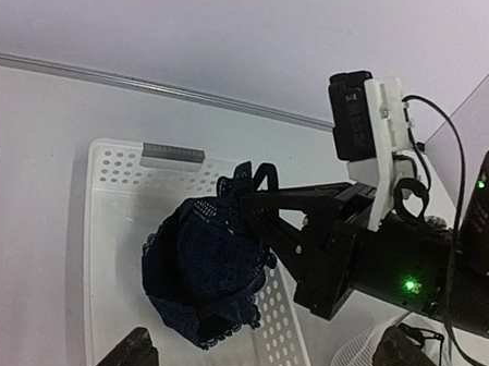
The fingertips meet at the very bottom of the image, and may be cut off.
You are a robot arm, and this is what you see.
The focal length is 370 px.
Question: how much further does the gripper need to advance to be level with the white perforated basket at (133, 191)
I need it in millimeters. Roughly is fine. Write numbers in words.
Answer: Three hundred forty-one millimetres

Question: Relative to my fingertips, how far to the side is the white perforated basket? I need it in millimeters. Roughly is fine. Write numbers in words.
Answer: Left by one hundred eighty millimetres

